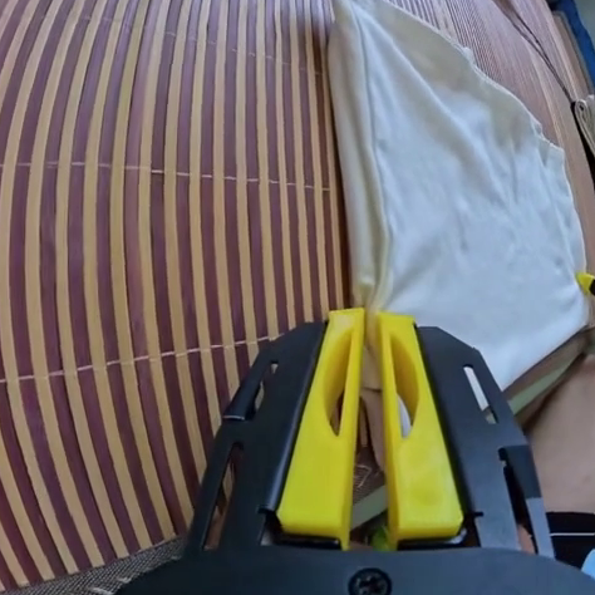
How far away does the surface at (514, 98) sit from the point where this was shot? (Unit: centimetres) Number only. 35.0
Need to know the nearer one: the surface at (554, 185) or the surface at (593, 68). surface at (554, 185)
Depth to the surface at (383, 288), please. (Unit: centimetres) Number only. 21.9
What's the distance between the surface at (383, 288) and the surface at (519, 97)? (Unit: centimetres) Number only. 54.5
